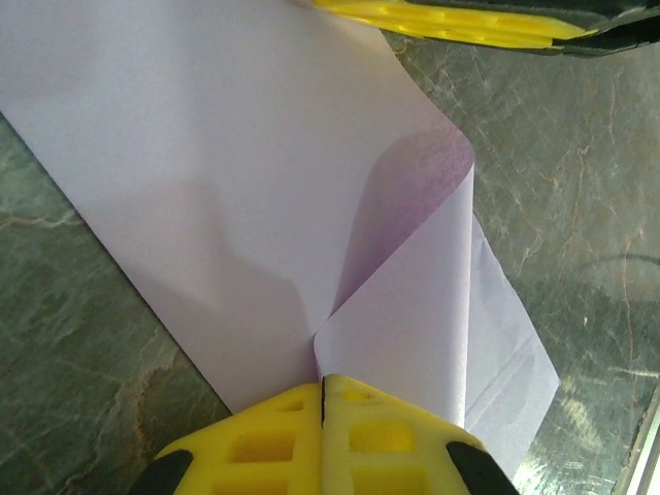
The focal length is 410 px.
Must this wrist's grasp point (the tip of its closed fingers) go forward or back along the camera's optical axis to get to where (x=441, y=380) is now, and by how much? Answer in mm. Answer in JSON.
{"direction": "forward", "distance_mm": 27}

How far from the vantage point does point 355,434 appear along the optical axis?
70mm

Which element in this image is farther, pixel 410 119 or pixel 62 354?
pixel 410 119

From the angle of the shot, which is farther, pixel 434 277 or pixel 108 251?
pixel 434 277

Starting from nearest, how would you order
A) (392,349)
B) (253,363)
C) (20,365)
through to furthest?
(20,365), (253,363), (392,349)

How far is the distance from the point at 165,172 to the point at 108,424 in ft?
0.157

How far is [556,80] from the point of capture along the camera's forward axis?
0.629 feet

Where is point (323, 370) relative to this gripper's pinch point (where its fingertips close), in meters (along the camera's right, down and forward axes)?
(-0.002, -0.005, 0.004)

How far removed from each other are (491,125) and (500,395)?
9.9cm

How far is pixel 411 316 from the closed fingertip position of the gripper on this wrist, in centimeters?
3.6

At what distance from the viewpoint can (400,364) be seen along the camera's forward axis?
0.112m

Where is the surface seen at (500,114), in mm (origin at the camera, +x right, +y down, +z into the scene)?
(69, -53, 159)

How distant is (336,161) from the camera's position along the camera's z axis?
0.351ft

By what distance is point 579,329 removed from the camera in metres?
0.182

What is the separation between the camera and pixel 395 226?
117 millimetres

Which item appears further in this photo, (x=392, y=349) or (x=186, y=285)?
(x=392, y=349)

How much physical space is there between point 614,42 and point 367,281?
82 mm

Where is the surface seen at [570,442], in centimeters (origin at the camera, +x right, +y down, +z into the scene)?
(10.2, 8.1, 16.7)

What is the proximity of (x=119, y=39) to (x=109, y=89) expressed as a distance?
1.1cm

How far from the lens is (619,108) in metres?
0.239

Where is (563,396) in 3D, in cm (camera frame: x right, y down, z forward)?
(9.9, 6.2, 16.7)

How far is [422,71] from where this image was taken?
0.433ft

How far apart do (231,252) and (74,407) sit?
40mm

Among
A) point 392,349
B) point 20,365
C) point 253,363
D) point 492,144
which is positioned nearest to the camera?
point 20,365

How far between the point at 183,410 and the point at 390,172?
0.267 ft

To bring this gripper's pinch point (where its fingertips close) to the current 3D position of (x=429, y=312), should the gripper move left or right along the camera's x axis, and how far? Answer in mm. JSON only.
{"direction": "right", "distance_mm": 30}

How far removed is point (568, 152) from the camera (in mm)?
192
